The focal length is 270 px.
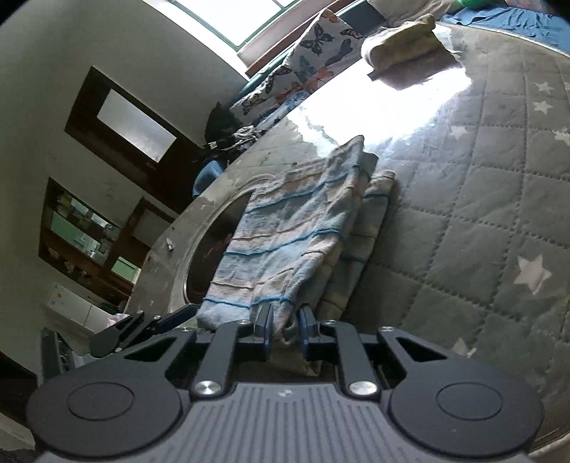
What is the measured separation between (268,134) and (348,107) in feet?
0.938

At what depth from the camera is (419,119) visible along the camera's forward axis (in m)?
0.249

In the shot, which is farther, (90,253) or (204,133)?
(90,253)

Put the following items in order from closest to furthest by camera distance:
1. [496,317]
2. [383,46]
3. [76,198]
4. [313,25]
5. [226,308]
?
[496,317]
[226,308]
[383,46]
[313,25]
[76,198]

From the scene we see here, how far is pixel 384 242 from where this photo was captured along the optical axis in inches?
8.17

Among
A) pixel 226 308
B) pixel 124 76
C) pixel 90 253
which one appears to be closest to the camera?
pixel 226 308

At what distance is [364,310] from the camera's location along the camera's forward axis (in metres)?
0.190

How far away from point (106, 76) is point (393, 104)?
268.1 centimetres

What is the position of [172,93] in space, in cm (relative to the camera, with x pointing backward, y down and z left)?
(-191.7, -136.4, 98.0)

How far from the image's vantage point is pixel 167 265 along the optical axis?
0.645 m

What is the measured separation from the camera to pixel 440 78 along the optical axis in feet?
0.847

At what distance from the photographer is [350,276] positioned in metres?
0.191

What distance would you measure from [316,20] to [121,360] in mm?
2094

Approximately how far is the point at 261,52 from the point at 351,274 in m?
2.801

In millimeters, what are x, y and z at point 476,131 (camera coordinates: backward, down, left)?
(-183, -109, -179)

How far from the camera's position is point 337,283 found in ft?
0.588

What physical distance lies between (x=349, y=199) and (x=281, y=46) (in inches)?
93.51

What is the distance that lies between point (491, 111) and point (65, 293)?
518.3 centimetres

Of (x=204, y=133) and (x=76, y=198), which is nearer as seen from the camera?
(x=204, y=133)

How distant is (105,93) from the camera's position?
6.365ft

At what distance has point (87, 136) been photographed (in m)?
2.229

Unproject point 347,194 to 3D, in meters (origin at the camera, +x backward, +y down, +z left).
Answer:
(-0.180, -0.038, -0.044)

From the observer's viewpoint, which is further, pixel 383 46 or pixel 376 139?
pixel 383 46
